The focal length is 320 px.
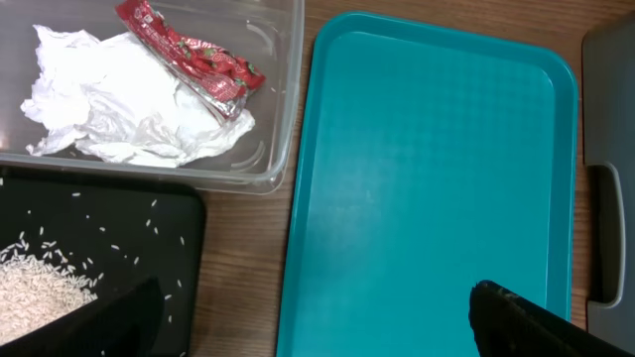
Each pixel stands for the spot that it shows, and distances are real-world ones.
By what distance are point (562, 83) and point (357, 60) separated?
24.3cm

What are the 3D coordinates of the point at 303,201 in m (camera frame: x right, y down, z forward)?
(-0.015, 0.022, 0.318)

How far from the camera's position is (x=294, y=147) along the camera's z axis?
32.7 cm

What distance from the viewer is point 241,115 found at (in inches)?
12.06

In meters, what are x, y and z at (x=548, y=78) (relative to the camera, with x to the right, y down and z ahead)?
(0.271, -0.119, 0.376)

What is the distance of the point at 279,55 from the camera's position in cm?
32.9

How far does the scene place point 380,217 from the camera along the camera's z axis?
13.09 inches

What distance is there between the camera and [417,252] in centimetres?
33.4

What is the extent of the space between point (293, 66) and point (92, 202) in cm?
22.4

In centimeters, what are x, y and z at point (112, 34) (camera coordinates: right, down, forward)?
(-19.8, -14.0, 30.8)

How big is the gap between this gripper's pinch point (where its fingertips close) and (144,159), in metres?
0.22

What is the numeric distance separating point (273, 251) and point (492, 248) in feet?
0.77

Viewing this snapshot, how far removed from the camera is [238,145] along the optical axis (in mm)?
313

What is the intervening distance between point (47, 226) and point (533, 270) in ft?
1.59

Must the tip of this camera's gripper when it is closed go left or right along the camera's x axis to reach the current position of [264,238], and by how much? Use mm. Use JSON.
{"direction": "left", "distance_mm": 52}

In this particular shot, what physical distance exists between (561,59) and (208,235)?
432mm

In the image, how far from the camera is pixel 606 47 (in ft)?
1.19

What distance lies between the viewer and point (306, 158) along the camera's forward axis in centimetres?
31.8

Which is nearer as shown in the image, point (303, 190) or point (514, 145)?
point (303, 190)

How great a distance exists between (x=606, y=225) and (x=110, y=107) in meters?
0.52

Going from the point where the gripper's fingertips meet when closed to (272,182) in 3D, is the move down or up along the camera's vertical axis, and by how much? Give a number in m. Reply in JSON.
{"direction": "up", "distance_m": 0.030}

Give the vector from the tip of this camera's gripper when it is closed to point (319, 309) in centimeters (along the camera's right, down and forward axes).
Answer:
(0.3, 9.4, 22.0)

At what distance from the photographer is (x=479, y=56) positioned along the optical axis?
0.37 meters

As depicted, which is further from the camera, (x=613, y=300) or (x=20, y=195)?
(x=613, y=300)

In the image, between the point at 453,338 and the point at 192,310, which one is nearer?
the point at 192,310
